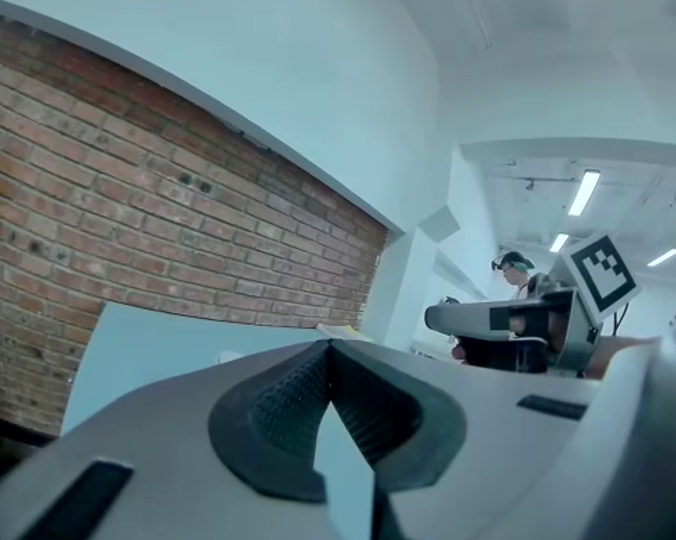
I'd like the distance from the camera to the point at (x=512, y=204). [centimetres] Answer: Roughly 314.5 cm from the viewpoint.
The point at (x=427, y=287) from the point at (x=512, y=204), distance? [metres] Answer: Somewhere around 3.268 m.
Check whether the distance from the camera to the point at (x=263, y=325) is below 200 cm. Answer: Yes.
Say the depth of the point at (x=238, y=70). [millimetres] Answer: Approximately 423 mm.
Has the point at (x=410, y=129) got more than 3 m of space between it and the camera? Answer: No.
